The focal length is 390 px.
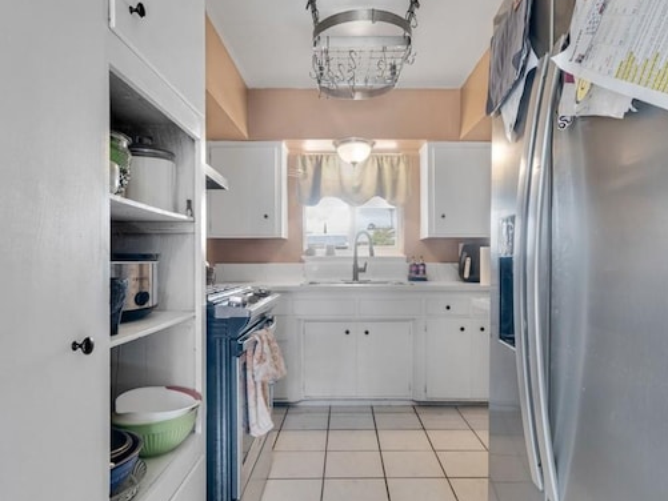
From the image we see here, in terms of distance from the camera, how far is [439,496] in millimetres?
1831

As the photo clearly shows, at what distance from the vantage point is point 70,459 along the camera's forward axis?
696mm

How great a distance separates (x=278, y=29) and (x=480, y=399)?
286 centimetres

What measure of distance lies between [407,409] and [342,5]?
2669mm

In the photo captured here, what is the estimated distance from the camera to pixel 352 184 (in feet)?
11.6

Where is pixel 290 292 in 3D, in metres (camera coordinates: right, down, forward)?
(-0.32, 0.32, 2.96)

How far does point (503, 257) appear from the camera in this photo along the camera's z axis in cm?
115

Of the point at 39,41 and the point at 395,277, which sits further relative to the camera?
the point at 395,277

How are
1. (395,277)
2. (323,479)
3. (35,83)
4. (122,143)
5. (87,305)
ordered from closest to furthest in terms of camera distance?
(35,83), (87,305), (122,143), (323,479), (395,277)

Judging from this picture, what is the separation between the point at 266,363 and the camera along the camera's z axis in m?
1.63

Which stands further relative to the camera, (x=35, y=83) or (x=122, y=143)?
(x=122, y=143)

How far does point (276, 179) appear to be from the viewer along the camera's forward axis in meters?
3.19

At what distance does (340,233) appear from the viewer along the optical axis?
146 inches

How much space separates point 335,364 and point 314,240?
1.22 m

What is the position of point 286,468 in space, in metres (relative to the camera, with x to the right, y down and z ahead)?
(-0.25, 1.18, 2.11)

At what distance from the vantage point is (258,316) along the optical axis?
5.68 feet

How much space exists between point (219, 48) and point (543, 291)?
242 cm

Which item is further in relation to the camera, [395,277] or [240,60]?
[395,277]

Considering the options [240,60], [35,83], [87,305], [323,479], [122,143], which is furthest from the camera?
[240,60]

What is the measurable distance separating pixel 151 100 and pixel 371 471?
1983 millimetres

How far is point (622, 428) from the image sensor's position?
645 millimetres

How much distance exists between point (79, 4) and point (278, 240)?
287 cm

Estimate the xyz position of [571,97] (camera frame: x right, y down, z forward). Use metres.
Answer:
(0.48, -0.31, 0.77)
